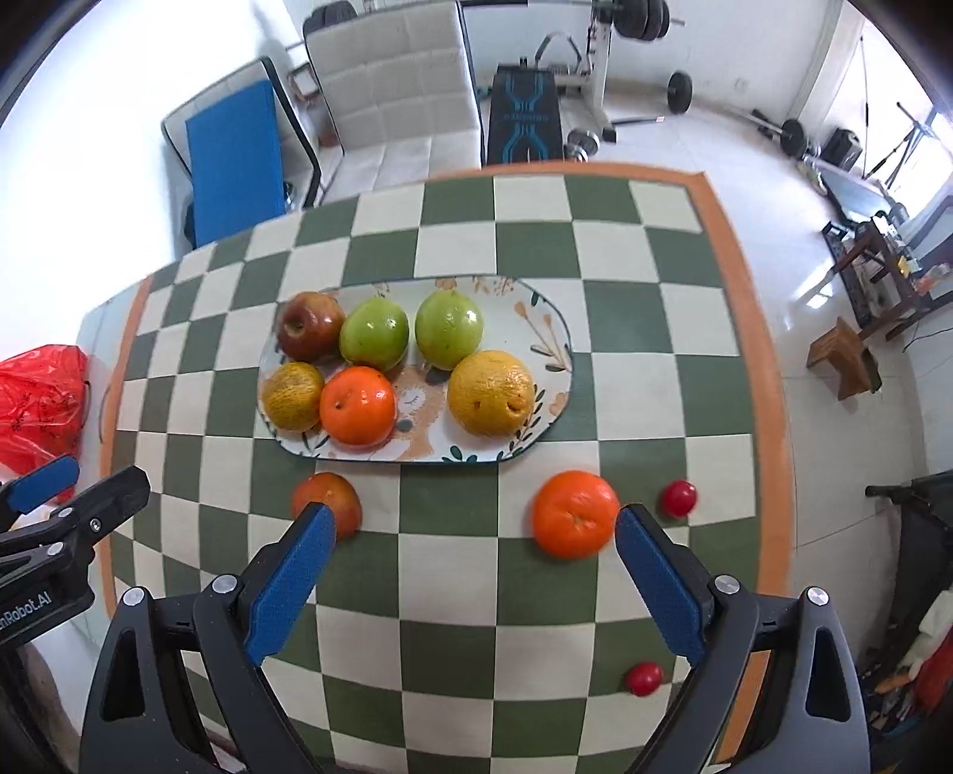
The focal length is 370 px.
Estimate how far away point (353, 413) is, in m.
0.247
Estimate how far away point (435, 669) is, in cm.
24.6
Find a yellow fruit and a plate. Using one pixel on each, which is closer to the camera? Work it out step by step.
Yellow fruit: at (491, 388), depth ≈ 23.1 cm
Plate: at (524, 326), depth ≈ 29.7 cm
Depths: 23.1 < 29.7
Answer: yellow fruit
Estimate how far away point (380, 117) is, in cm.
74.2
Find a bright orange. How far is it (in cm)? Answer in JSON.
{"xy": [577, 506], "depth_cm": 22.6}
